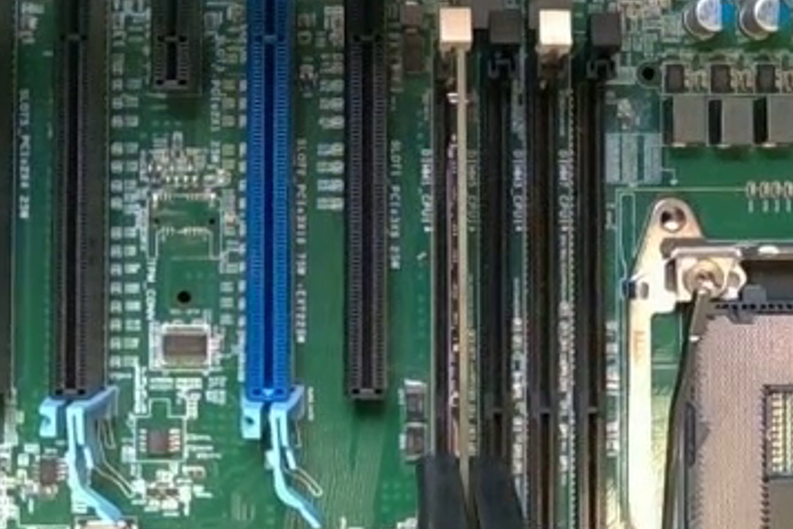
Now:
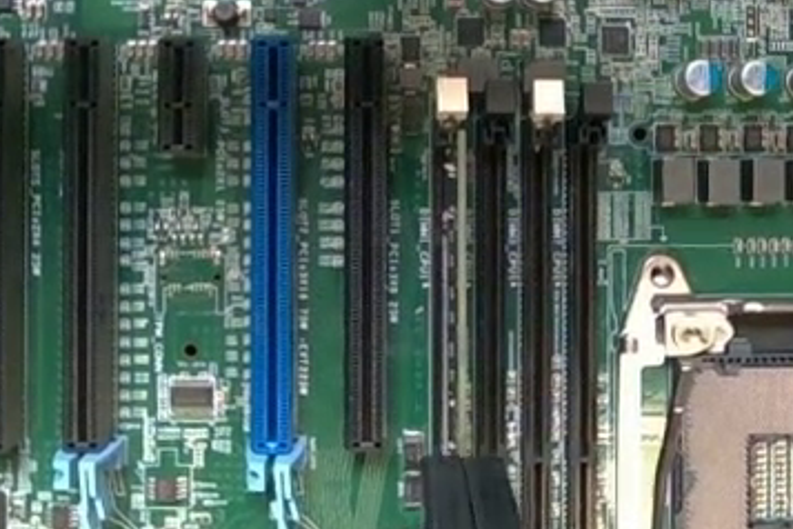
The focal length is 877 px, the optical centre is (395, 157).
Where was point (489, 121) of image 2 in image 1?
[494, 53]
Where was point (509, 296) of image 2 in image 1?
[514, 241]
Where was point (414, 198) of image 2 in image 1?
[415, 139]
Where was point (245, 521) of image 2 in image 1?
[240, 474]
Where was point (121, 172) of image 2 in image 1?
[112, 112]
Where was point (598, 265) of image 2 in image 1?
[606, 208]
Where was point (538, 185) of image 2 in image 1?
[544, 125]
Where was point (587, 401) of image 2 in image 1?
[596, 350]
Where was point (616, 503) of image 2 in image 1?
[626, 456]
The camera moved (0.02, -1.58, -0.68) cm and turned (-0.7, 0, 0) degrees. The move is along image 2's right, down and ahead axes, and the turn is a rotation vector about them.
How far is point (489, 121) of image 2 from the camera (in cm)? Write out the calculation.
Same point in image 1: (494, 53)
Lens distortion: small
Without the rotation = (494, 53) rotated by (0.7, 0, 0) degrees = (494, 42)
Disparity in y = 42 - 121 = -79 px
Pixels from centre = 42 - 157 = -115 px
Depth = (focal length * move down - pixels from centre * move ahead) / disparity = (877 * (-1.58) - (-115) * (-0.68)) / (-79) = (-1385.66 - 78.2) / (-79) = -1463.86 / (-79) = 18.5 cm
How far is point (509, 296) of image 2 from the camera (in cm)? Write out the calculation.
Same point in image 1: (514, 241)
Lens distortion: small
Without the rotation = (514, 241) rotated by (0.7, 0, 0) degrees = (514, 230)
Disparity in y = 230 - 296 = -66 px
Pixels from centre = 230 - 157 = 73 px
Depth = (focal length * move down - pixels from centre * move ahead) / disparity = (877 * (-1.58) - 73 * (-0.68)) / (-66) = (-1385.66 - (-49.64)) / (-66) = -1336.02 / (-66) = 20.2 cm
